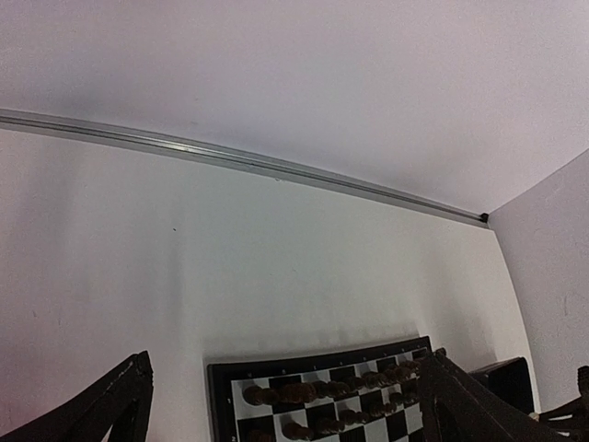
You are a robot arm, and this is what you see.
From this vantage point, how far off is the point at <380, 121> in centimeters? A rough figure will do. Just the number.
38
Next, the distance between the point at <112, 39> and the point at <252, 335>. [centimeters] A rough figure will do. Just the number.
30
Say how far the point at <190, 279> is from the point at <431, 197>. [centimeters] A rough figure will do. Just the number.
50
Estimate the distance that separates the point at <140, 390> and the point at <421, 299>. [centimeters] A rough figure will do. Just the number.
41
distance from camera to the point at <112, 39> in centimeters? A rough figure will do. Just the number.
22
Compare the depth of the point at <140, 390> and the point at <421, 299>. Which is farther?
point at <421, 299>
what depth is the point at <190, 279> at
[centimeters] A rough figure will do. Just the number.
26
